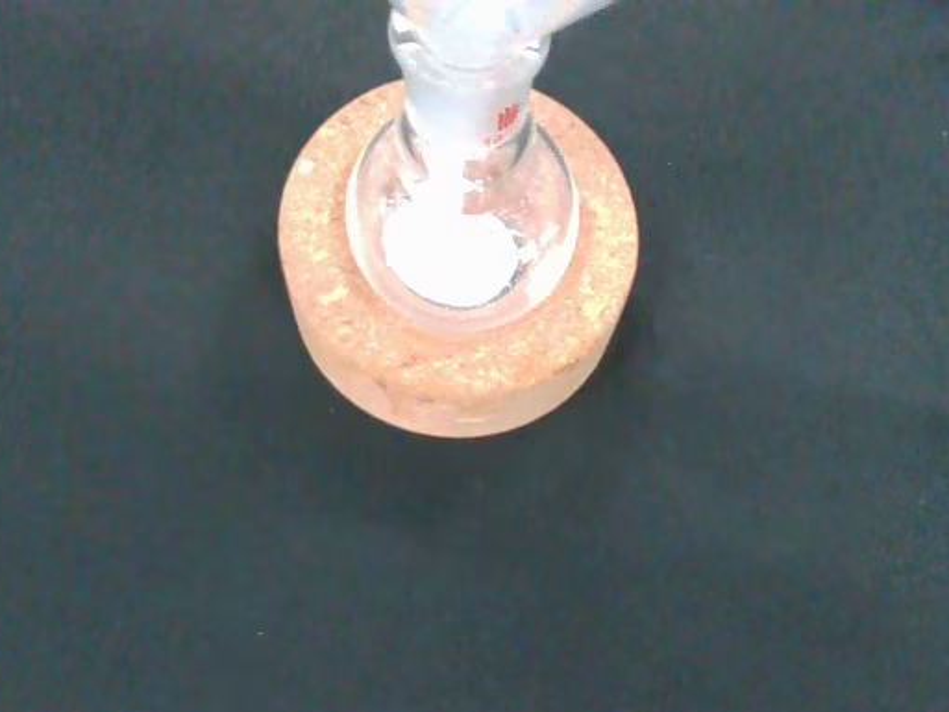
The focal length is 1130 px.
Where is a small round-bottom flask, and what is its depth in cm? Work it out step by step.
Pixel: (461, 202)
Opposite edges: (357, 161), (578, 198)
Span in the image = sqrt((578 - 357)^2 + (198 - 161)^2) = 224 px
Actual span: about 4.7 cm
Depth = focal length * actual span / span in the image = 1130 * 4.7 / 224 = 23.7 cm
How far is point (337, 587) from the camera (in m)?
0.246
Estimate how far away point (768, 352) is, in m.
0.273
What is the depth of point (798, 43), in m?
0.301
